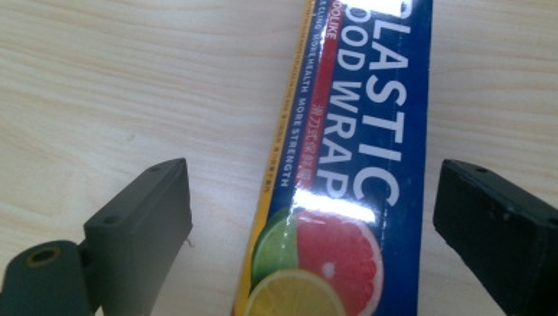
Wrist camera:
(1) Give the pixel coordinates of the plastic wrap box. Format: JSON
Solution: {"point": [352, 149]}
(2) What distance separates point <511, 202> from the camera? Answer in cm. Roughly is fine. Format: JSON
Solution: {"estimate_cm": 7}
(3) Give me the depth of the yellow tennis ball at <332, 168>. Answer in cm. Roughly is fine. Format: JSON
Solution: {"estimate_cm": null}
